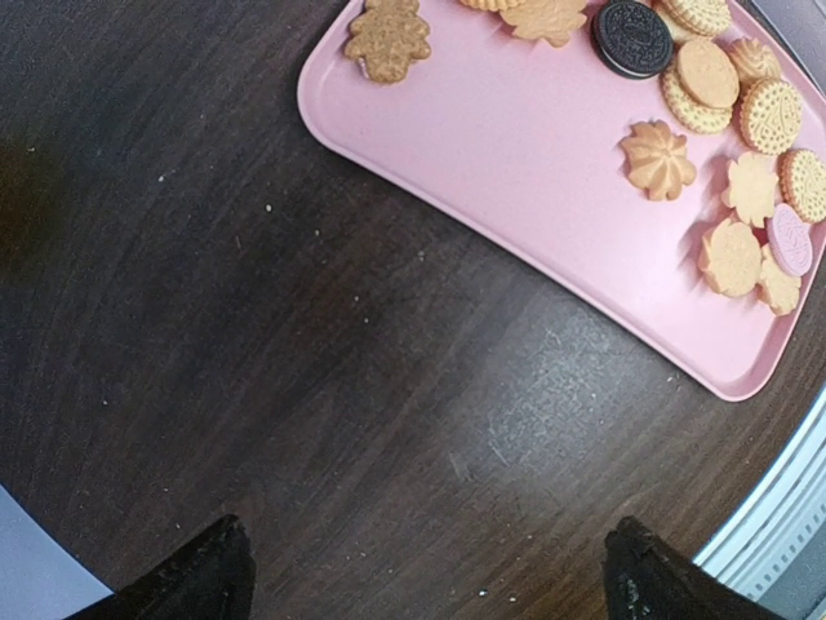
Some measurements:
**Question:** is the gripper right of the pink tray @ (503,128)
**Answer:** No

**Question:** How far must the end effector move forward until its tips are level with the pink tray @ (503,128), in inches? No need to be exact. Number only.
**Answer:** 6

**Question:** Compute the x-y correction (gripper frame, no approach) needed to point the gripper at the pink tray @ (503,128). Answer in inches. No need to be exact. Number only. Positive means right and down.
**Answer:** (1, -4)

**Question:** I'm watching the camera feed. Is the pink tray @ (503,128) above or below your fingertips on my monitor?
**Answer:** Above

